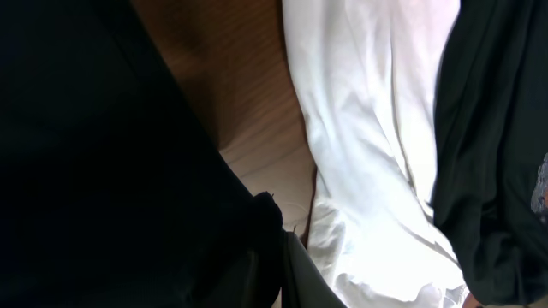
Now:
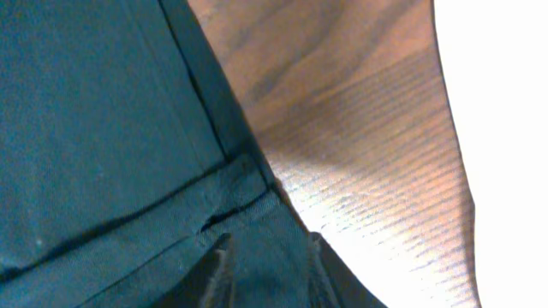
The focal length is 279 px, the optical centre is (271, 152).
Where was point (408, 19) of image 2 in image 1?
out of view
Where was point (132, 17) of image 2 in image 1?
out of view
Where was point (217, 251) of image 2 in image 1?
on the gripper
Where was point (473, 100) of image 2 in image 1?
out of view
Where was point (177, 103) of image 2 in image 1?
out of view
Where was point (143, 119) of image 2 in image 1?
out of view
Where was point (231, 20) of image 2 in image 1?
out of view
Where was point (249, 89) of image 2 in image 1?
out of view
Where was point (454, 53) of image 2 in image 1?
out of view
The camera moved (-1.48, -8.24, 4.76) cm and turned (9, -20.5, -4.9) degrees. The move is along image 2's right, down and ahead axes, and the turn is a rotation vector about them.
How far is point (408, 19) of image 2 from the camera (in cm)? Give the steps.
Match in image 1: out of view, so can't triangulate
Estimated depth ≈ 12.4 cm
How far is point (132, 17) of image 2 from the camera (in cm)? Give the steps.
Match in image 1: out of view, so can't triangulate
Estimated depth ≈ 14.2 cm
